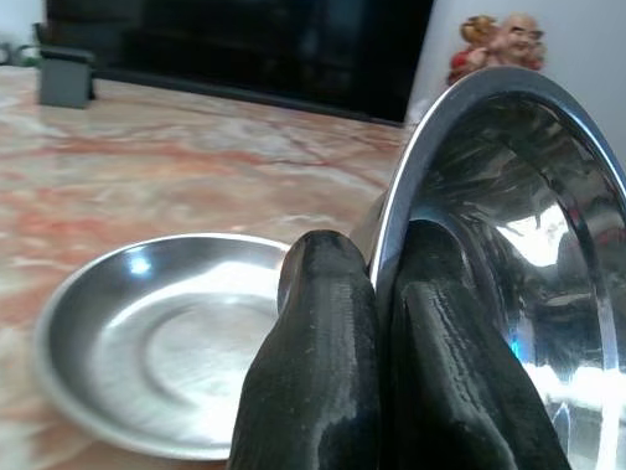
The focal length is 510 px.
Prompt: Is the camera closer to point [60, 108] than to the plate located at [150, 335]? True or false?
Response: False

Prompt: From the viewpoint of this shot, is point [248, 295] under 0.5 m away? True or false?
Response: True

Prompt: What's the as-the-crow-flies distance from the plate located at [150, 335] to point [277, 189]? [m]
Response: About 0.295 m, straight-line.

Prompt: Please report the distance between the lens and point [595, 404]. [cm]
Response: Estimated at 17.3 cm.

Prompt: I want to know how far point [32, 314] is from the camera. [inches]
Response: Estimated at 12.4 in.

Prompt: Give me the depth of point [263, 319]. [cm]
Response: 33.3 cm or so.

